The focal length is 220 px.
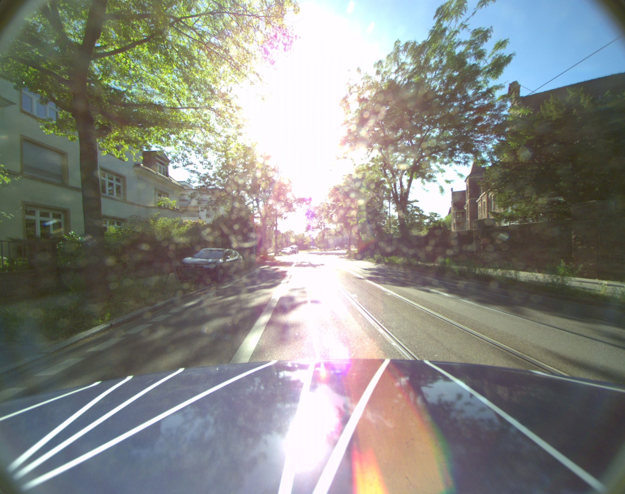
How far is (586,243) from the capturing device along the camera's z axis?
798 centimetres

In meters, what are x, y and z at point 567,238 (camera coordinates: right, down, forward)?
(9.96, -0.41, 8.60)

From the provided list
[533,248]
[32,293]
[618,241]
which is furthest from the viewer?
[533,248]

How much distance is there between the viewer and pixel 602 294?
5.61m

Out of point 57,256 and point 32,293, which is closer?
point 32,293

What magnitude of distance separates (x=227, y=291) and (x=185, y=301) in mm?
1822

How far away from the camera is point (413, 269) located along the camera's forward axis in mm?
13972

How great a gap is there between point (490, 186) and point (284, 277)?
51.2 ft

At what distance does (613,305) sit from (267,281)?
36.7ft

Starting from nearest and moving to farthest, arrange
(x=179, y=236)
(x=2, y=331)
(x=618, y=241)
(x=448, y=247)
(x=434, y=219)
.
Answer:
1. (x=2, y=331)
2. (x=618, y=241)
3. (x=448, y=247)
4. (x=179, y=236)
5. (x=434, y=219)

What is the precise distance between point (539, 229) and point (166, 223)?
23.1 m

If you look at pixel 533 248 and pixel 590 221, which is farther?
pixel 533 248

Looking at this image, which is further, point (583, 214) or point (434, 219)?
point (434, 219)

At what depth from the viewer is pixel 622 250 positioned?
281 inches

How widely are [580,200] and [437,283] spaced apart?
32.2 feet

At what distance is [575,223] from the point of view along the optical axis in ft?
27.1

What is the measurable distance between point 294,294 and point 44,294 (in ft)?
25.9

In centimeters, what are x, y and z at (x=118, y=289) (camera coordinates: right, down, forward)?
(-530, 109, 596)

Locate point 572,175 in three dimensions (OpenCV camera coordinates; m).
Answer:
(13.33, -3.83, 11.32)

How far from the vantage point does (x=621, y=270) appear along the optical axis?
7.19 metres

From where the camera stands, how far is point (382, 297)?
7.19 metres

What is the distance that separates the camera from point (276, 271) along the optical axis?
15931 mm

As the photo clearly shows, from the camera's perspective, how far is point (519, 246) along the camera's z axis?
417 inches
